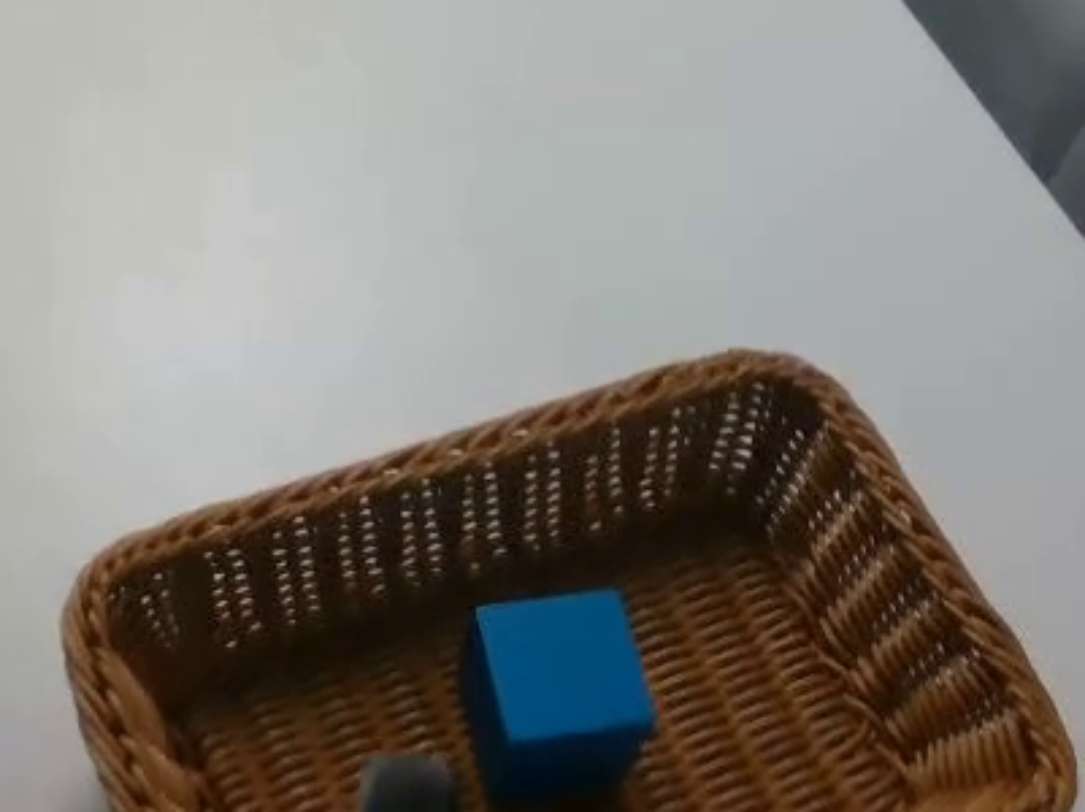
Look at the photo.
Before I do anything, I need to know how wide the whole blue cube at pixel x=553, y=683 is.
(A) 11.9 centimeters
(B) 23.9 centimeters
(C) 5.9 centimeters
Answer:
C
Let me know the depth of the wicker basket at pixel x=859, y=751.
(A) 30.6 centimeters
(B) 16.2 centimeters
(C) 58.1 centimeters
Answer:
C
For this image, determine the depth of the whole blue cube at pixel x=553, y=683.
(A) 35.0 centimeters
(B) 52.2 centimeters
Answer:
B
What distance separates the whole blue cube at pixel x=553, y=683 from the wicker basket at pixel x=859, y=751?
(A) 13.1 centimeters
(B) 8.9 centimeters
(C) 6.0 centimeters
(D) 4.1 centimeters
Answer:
A
